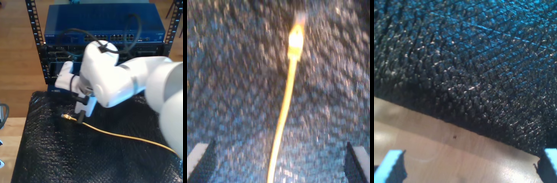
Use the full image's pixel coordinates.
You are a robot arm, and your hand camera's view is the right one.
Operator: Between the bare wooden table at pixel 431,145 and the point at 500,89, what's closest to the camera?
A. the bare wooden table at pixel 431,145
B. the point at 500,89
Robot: B.
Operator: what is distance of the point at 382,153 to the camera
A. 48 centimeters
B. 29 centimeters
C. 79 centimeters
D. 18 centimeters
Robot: B.
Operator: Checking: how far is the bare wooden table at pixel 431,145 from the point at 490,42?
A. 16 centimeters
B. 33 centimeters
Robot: A.
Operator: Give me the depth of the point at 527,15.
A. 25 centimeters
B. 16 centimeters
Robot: A.
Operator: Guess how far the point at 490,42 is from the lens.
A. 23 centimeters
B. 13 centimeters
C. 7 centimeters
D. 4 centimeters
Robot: A.
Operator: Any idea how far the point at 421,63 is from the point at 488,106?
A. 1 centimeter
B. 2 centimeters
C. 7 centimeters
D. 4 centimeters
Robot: C.
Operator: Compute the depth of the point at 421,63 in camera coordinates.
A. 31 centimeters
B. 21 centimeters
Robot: B.
